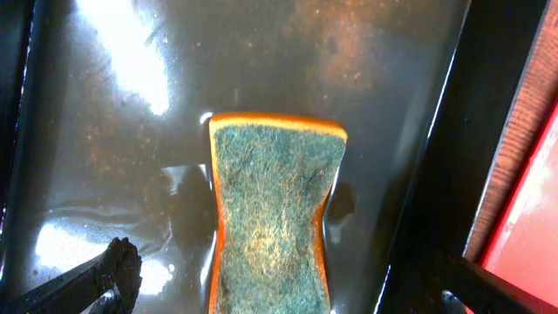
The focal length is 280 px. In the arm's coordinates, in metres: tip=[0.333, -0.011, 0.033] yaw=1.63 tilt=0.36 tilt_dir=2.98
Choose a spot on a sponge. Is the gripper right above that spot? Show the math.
Sponge: at (277, 153)
Going straight down, the gripper lands at: (275, 236)
Error right in the image ≈ 0.000 m
Error up in the image ≈ 0.034 m
Image right, in the arm's axes = (cos(yaw), sin(yaw)) = (cos(1.63), sin(1.63)) = (-0.059, 0.998)
Image up, in the arm's axes = (-sin(yaw), cos(yaw)) = (-0.998, -0.059)
Move = error right * image right + error up * image up = 0.000 * (-0.059, 0.998) + 0.034 * (-0.998, -0.059) = (-0.034, -0.002) m
Goal = tip + move = (0.333, -0.011) + (-0.034, -0.002) = (0.299, -0.013) m
Distance to move = sqrt((-0.034)^2 + (-0.002)^2) = 0.034 m
Lined up (within 0.02 m)? 0.034 >= 0.02, so no
